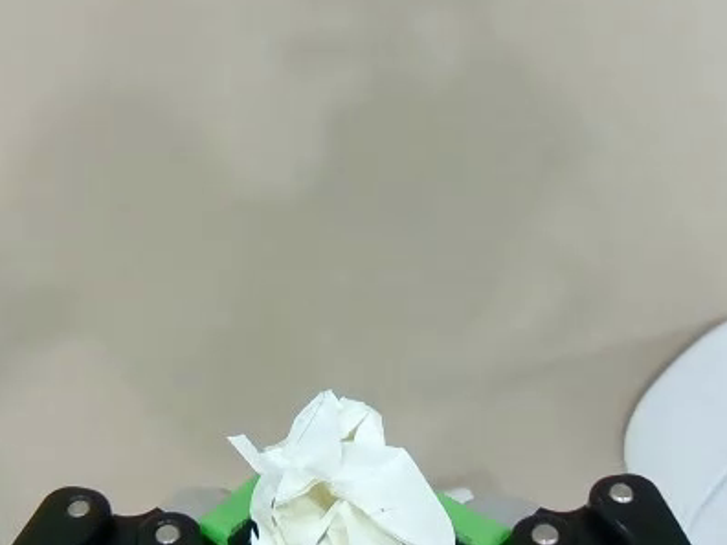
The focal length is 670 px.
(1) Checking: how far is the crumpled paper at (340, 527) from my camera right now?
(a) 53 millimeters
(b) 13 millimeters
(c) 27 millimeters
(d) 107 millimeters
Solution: d
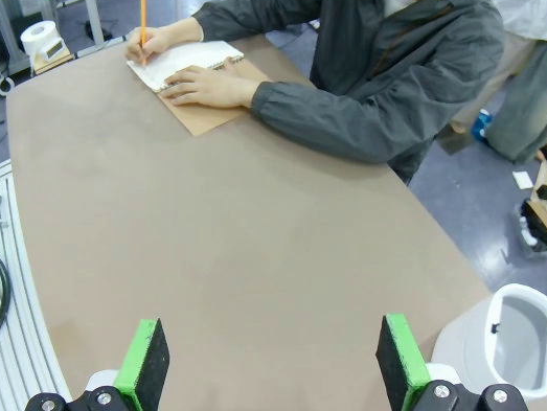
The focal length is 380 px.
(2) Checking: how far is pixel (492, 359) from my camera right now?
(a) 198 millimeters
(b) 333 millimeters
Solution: b
